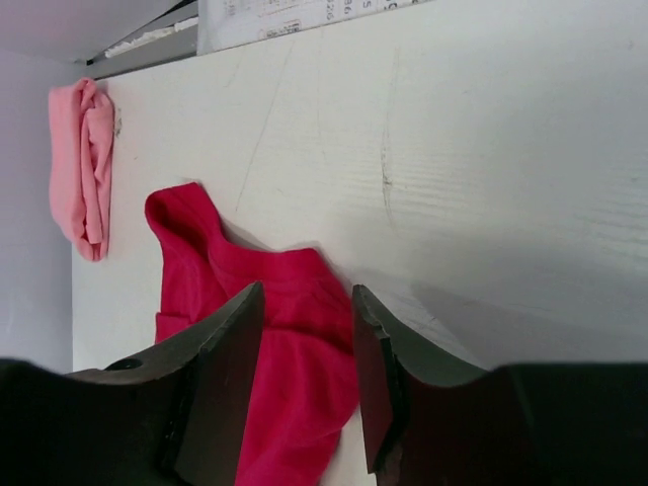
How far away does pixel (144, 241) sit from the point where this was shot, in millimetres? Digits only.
379
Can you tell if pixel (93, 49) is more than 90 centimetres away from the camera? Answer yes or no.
no
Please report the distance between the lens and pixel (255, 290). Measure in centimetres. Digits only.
13.7
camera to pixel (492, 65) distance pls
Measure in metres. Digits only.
0.123
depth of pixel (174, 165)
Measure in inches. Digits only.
12.4
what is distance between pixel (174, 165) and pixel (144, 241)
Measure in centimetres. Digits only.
10.2
